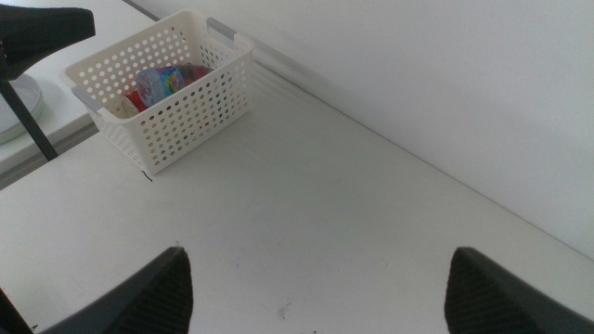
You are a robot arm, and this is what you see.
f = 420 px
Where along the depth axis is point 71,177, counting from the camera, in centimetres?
~70.0 centimetres
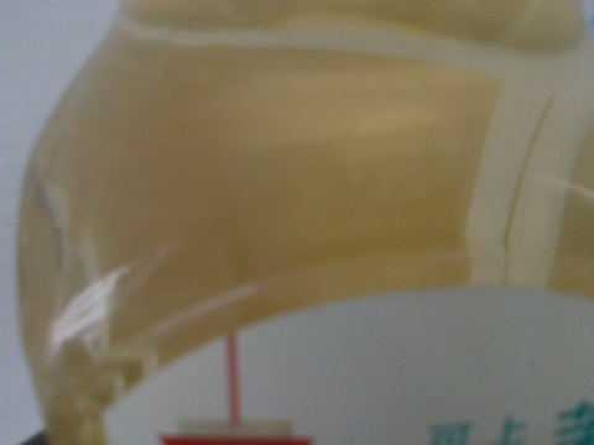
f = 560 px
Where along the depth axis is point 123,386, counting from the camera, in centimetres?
~9.1 centimetres
